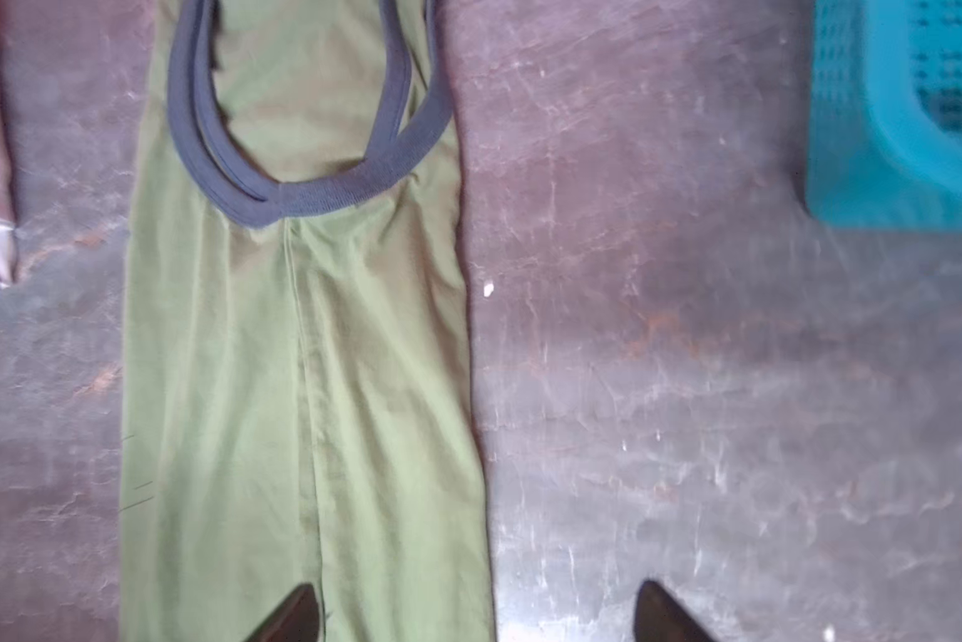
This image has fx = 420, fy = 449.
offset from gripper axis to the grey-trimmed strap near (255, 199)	Left by 5.6 inches, up by 2.1 inches
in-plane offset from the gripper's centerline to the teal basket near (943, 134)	Right by 5.4 inches, up by 3.5 inches
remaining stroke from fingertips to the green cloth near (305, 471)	5.5 inches
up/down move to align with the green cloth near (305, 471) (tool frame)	Down by 3.2 inches
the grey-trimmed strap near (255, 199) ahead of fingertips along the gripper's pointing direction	9.6 inches
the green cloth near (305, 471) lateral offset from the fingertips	Left by 3.8 inches
